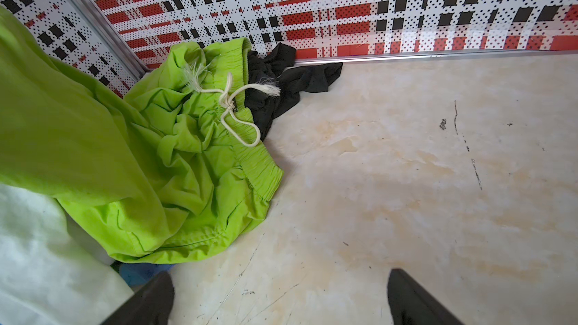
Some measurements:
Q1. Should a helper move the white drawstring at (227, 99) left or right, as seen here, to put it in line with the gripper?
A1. Right

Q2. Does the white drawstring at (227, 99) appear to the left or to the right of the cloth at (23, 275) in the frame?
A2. Right

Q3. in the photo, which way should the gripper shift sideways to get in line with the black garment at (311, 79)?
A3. Right

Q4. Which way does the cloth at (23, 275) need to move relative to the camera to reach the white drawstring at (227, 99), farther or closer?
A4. Farther

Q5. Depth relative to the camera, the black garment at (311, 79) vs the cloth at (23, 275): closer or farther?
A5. Farther

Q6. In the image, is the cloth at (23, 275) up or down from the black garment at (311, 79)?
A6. Down

